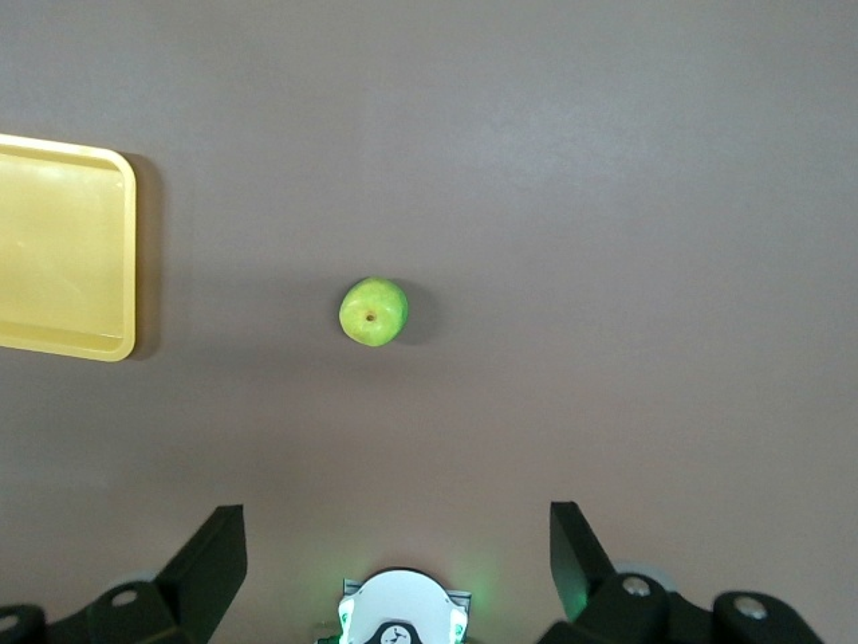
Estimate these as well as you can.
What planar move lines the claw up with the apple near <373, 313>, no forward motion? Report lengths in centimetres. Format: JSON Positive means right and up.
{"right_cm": -5.3, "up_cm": 2.1}

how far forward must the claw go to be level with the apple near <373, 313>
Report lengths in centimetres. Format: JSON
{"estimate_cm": 44.0}

